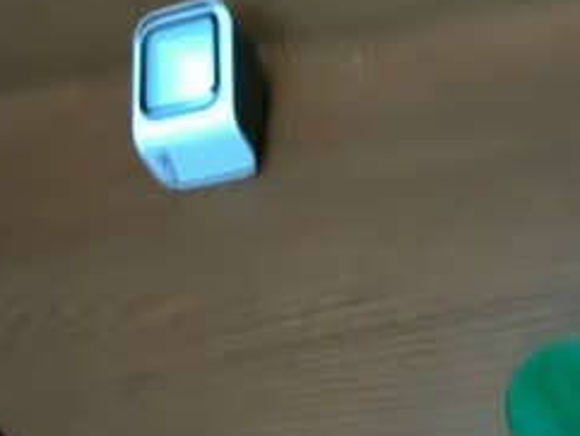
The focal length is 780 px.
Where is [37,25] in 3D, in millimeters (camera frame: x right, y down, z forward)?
(-238, -187, 798)

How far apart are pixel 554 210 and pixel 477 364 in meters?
0.117

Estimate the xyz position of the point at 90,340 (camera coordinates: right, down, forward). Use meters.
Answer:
(-0.146, 0.092, 0.628)

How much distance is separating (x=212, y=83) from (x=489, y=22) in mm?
226

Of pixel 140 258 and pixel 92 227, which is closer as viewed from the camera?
pixel 140 258

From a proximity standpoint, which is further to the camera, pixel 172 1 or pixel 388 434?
pixel 172 1

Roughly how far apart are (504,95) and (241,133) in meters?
0.202

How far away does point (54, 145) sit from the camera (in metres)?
0.780

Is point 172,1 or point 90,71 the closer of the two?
point 172,1

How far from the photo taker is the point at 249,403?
21.08 inches

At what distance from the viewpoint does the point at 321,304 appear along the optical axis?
21.61 inches

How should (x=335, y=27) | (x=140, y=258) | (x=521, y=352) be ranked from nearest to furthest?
(x=521, y=352)
(x=140, y=258)
(x=335, y=27)

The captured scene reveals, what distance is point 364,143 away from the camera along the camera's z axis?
1.995 feet

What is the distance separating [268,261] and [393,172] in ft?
0.372

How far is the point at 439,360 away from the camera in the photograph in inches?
19.18

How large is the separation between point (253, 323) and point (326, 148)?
0.151 metres

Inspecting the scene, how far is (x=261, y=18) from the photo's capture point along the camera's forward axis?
71.3 cm

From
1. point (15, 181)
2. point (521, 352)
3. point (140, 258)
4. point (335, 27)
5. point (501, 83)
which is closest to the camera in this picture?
point (521, 352)

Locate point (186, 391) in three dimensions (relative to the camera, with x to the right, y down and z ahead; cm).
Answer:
(-6.8, 11.9, 56.3)

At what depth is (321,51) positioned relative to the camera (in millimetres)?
687

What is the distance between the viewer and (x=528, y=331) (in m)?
0.469

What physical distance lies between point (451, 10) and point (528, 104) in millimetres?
131

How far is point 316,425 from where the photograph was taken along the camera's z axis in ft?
1.653
